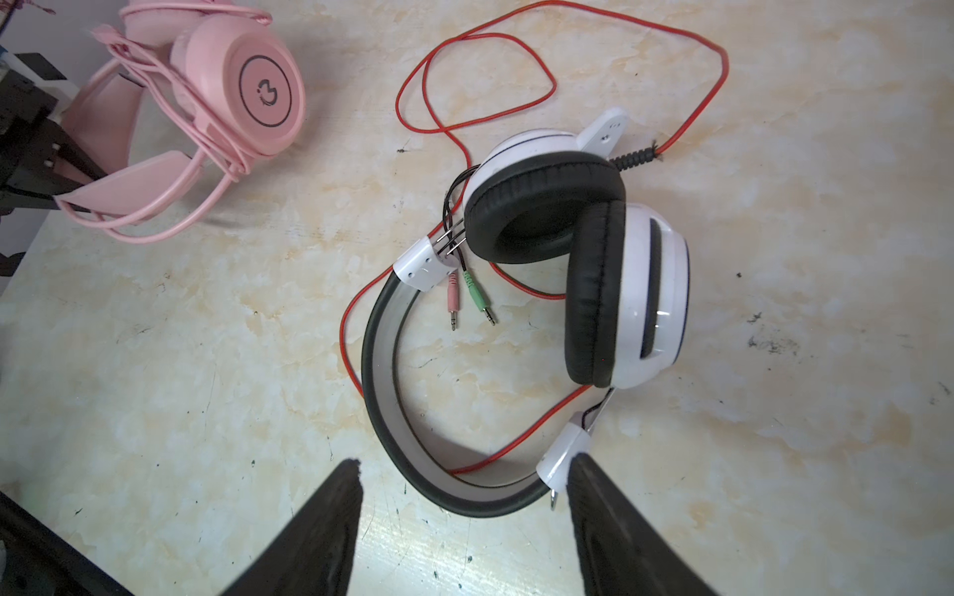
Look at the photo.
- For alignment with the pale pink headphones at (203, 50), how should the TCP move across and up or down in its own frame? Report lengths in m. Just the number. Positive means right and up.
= -0.226, 0.126
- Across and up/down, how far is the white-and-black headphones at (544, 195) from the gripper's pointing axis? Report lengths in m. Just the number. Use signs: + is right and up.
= 0.046, 0.046
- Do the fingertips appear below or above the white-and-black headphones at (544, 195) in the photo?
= below
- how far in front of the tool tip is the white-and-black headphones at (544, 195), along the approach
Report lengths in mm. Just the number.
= 118
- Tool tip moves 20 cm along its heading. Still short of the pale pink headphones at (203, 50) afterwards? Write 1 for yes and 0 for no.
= 1
